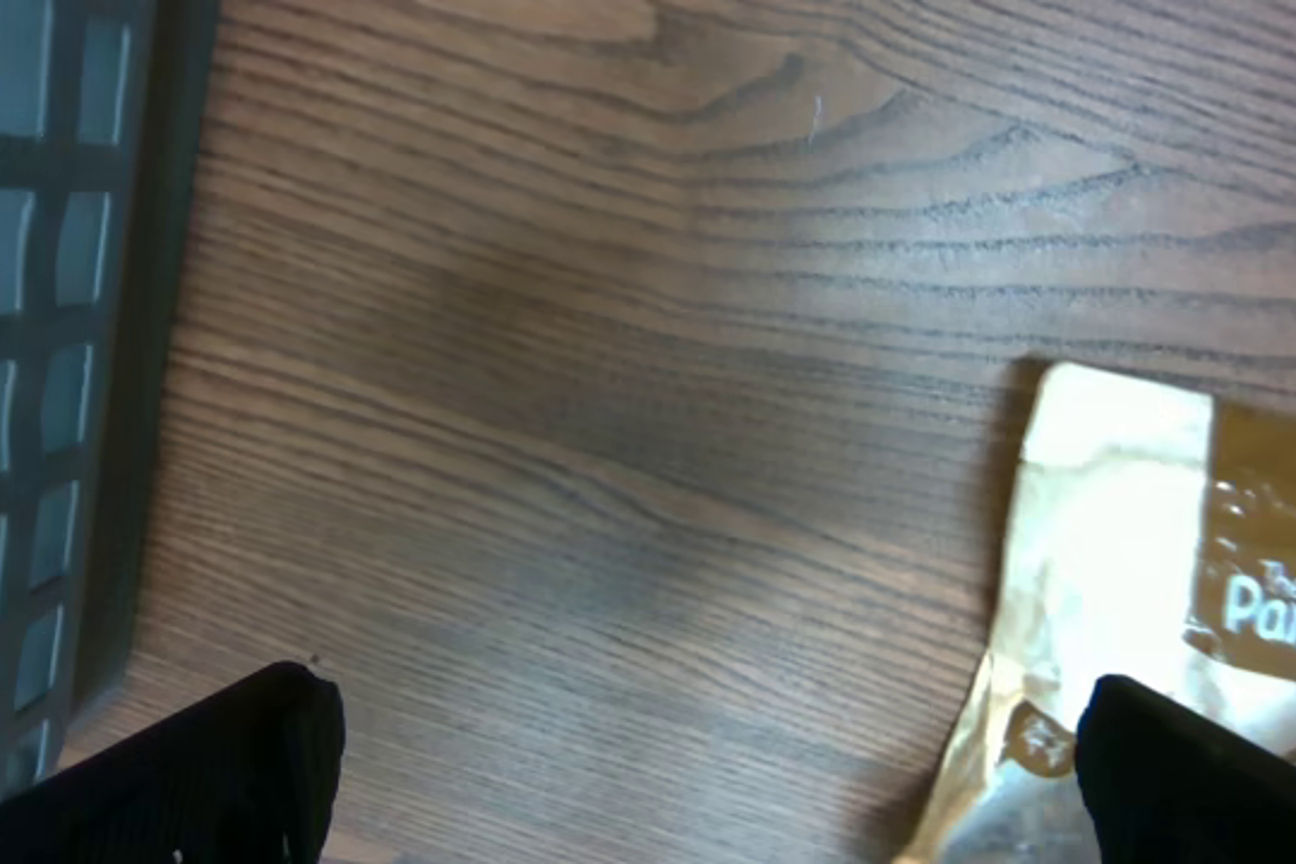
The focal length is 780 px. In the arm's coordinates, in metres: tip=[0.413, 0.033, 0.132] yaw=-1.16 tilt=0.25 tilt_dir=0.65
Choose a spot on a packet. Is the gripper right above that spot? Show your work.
Packet: pixel (1234, 560)
Where the gripper would land: (727, 448)
Offset right in the image ≈ 0.148 m
Offset up in the image ≈ -0.028 m
Image right, in the arm's axes = (cos(yaw), sin(yaw)) = (cos(-1.16), sin(-1.16)) = (0.399, -0.917)
Image up, in the arm's axes = (-sin(yaw), cos(yaw)) = (0.917, 0.399)
Move = offset right × image right + offset up × image up = 0.148 × (0.399, -0.917) + (-0.028) × (0.917, 0.399) = (0.033, -0.147) m
Goal = tip + move = (0.413, 0.033) + (0.033, -0.147) = (0.446, -0.114) m
Length of the move = √(0.033² + (-0.147)²) = 0.151 m
Lined up (within 0.02 m)? 0.151 ≥ 0.02, so no
